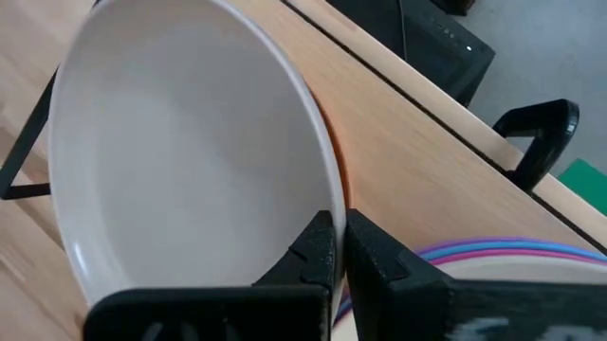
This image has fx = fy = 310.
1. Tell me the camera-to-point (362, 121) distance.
Approximately 6.7 inches.
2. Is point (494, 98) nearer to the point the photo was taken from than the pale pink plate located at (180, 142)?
No.
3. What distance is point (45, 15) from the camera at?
Approximately 15.3 inches.
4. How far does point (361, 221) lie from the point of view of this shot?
Approximately 3.8 inches.
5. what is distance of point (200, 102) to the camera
Approximately 5.8 inches.
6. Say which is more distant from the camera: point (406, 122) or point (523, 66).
Point (523, 66).
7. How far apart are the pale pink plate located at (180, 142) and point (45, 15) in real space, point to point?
Approximately 15.6 inches.
